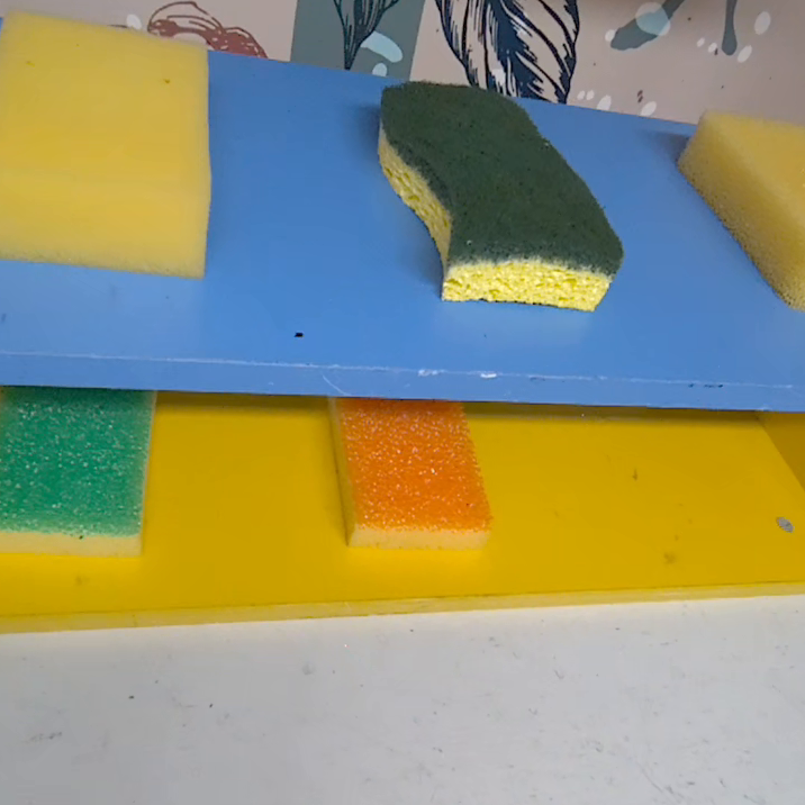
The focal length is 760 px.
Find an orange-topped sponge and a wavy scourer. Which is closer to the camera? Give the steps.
Orange-topped sponge: pixel (413, 470), depth ≈ 37.1 cm
Wavy scourer: pixel (495, 195), depth ≈ 26.8 cm
Depths: 26.8 < 37.1
Closer to the camera: wavy scourer
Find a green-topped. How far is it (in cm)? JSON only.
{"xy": [62, 470], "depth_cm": 32.5}
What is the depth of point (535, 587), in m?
0.368
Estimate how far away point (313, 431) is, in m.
0.399
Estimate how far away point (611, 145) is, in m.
0.379
